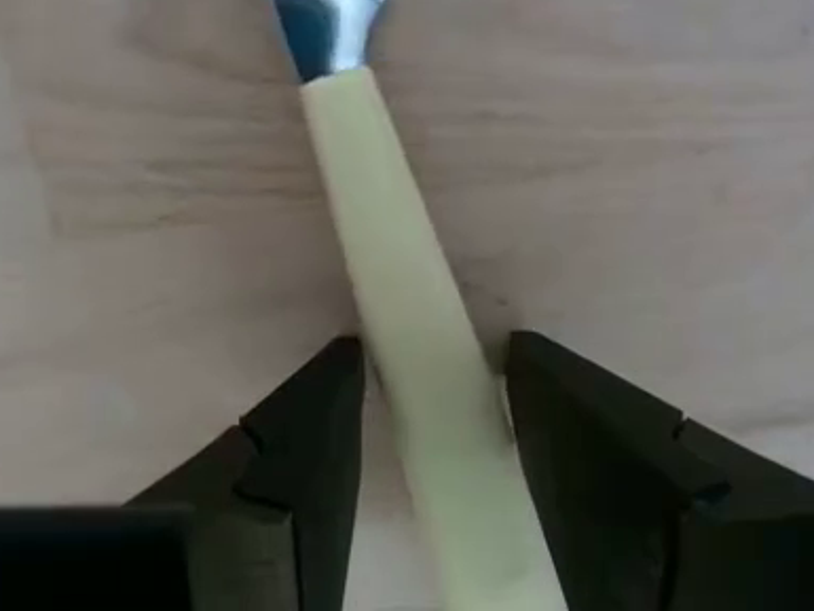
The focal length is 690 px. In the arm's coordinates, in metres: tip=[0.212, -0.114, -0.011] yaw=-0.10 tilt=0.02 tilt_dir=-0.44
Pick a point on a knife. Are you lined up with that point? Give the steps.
Knife: pixel (379, 252)
Where the gripper would land: (426, 356)
Offset right in the image ~ -0.007 m
Offset up in the image ~ 0.018 m
Image right, in the arm's axes = (cos(yaw), sin(yaw)) = (cos(-0.10), sin(-0.10)) = (0.995, -0.100)
Image up, in the arm's axes = (-sin(yaw), cos(yaw)) = (0.100, 0.995)
Move = offset right * image right + offset up * image up = -0.007 * (0.995, -0.100) + 0.018 * (0.100, 0.995) = (-0.005, 0.019) m
New position = tip + move = (0.212, -0.114) + (-0.005, 0.019) = (0.207, -0.095) m
Length of the move = sqrt((-0.005)**2 + 0.019**2) = 0.01965 m
Lined up (within 0.02 m)? 0.01965 < 0.02, so yes
